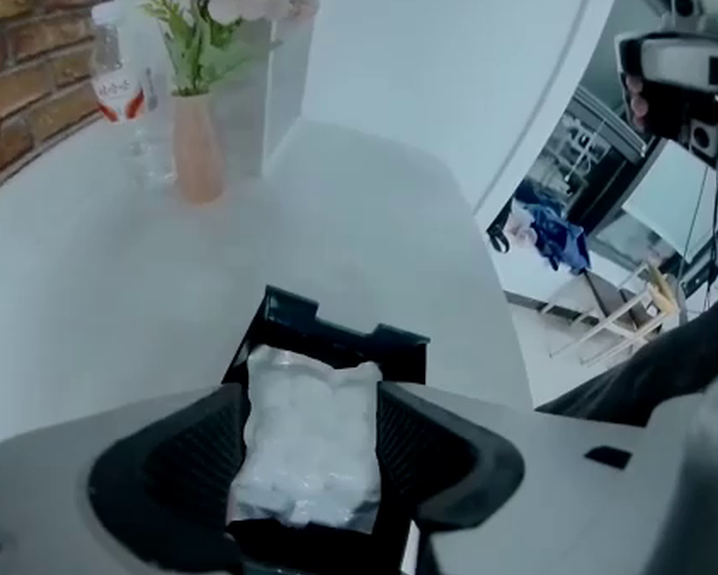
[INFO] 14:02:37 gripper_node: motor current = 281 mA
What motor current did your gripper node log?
The gripper node logged a motor current of 281 mA.

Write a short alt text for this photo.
A gripper's jaws sit around a white, plastic-wrapped packet in an open box on a table, with flowers in a vase behind.

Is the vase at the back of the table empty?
No, it has flowers in it.

Work out how far pixel (371, 179) is from the camera's viewpoint. Report lengths in cm. Number only.
42.0

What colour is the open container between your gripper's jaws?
Black.

Compute the depth of pixel (206, 317) in camera coordinates. Report lengths in cm. Number only.
19.6

